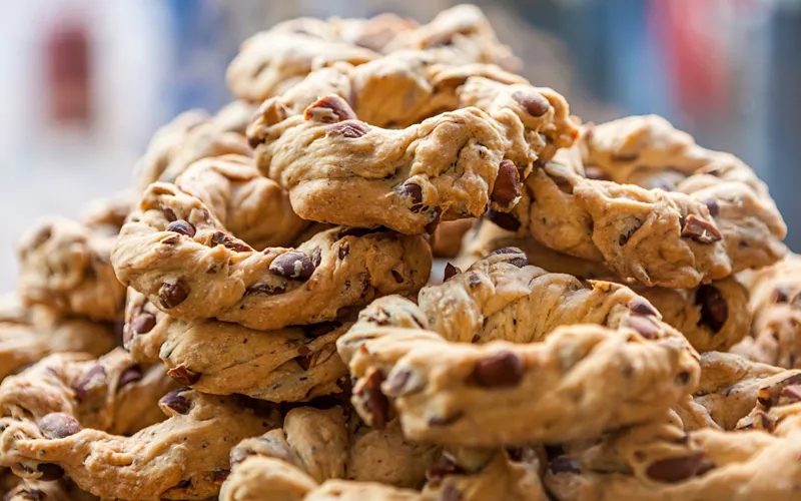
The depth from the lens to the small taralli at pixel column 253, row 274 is 31.6 cm.
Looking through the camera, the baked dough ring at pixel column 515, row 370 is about 26.6 cm away.
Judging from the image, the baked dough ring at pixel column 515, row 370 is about 8.5 cm long.
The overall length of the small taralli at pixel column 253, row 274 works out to 8.9 cm.
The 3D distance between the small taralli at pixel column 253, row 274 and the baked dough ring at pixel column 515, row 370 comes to 8.7 cm.
